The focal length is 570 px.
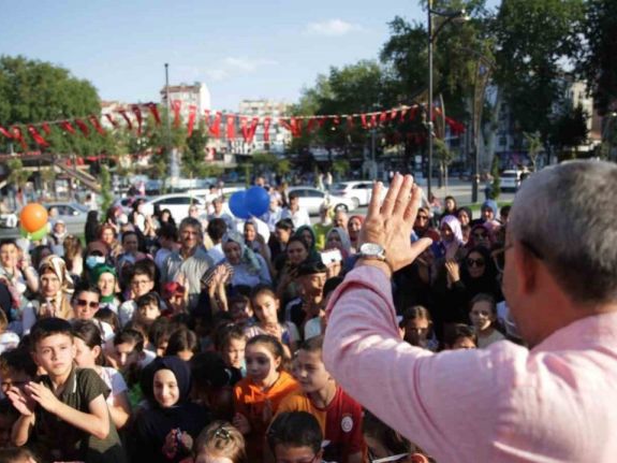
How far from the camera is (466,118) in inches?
1957

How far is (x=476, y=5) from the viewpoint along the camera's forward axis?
4305 cm

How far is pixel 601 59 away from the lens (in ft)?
133

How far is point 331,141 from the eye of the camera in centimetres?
6184

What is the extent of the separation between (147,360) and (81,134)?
54063 millimetres

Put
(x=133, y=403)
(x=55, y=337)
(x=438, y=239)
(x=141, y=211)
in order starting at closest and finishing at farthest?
(x=55, y=337) < (x=133, y=403) < (x=438, y=239) < (x=141, y=211)

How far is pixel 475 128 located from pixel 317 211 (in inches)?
412

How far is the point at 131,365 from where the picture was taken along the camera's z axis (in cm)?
425

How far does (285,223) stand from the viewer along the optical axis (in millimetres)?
8422

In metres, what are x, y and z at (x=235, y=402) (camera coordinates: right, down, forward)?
(-0.47, 1.10, 3.69)

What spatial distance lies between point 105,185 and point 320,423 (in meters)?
24.0

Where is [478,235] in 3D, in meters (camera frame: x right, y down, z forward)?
(2.11, 0.05, 7.12)

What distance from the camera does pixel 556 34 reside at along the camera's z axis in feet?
140

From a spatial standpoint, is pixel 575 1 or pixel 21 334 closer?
pixel 21 334

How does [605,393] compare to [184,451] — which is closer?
[605,393]

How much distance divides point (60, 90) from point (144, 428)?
57230mm

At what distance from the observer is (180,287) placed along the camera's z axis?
6.06 metres

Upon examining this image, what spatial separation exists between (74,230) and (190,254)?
58.2 ft

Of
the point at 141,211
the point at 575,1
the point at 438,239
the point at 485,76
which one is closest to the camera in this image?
the point at 438,239

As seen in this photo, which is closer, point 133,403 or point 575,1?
point 133,403

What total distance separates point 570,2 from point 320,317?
45.9 metres

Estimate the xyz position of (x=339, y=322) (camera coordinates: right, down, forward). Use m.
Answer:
(0.07, 0.19, 1.21)

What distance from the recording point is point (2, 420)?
3293mm
